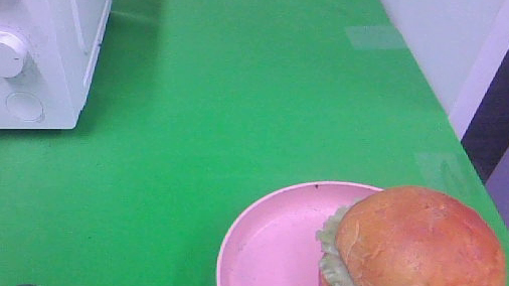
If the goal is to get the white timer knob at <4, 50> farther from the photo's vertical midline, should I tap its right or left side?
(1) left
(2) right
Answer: 2
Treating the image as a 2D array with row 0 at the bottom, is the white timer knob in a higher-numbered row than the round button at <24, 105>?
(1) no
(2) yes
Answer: 2
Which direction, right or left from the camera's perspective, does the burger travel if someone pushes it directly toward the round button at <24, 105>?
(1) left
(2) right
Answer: 1
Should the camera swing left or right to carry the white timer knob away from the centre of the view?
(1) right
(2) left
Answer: 1
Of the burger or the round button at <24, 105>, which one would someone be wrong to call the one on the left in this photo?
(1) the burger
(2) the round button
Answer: 1
